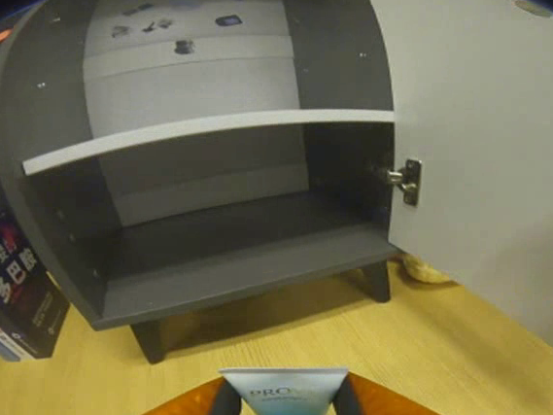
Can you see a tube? Yes.
